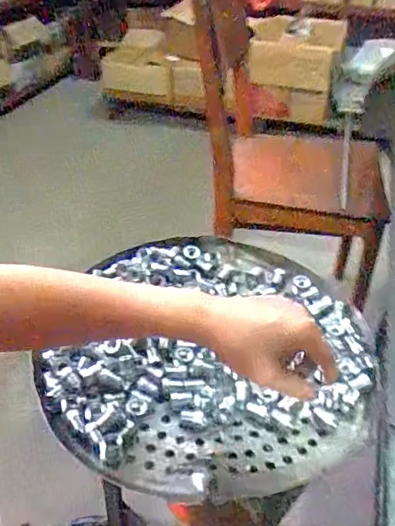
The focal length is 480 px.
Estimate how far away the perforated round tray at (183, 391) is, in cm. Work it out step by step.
Edge pixels: (33, 372), (377, 372)
Real span ≈ 40.8 cm
Span in pixels = 377 - 33 = 344 px
Distance = focal length * real span / span in pixels = 480 * 40.8 / 344 = 56.9 cm
